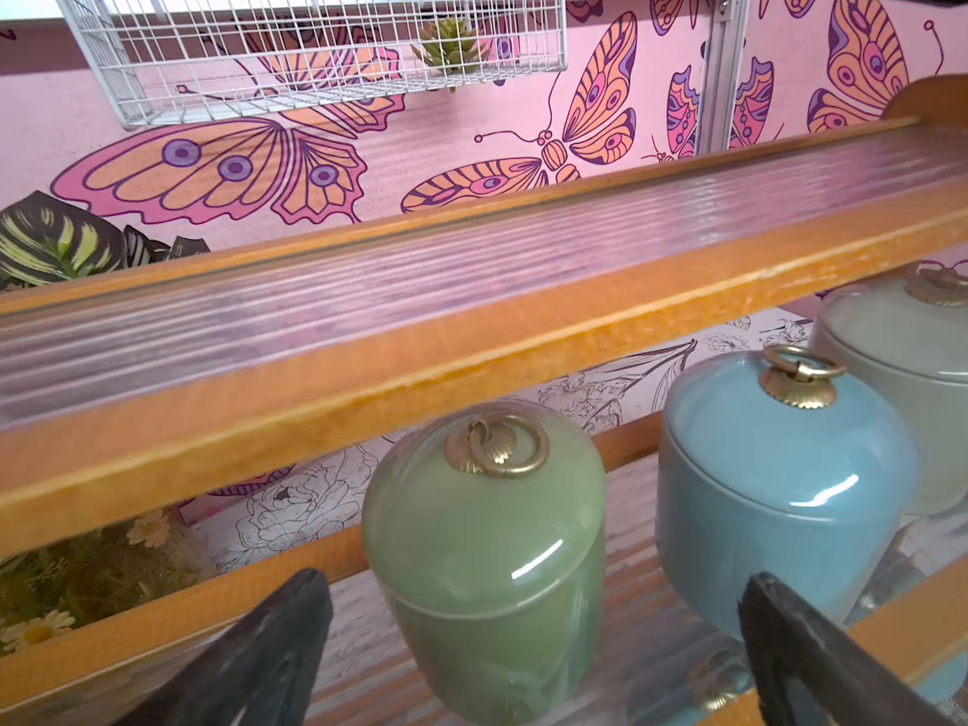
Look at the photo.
<question>A list of the two items meant to run from left to right was accidentally written right to left. Which item heads that mistaken list, the sage green canister at (484, 505) or the light blue canister at (788, 452)?</question>
<answer>the light blue canister</answer>
<question>Which way would you flick the sage green canister at (484, 505), left or right from the camera's view, to widen its gap to the light blue canister at (788, 452)?</question>
<answer>left</answer>
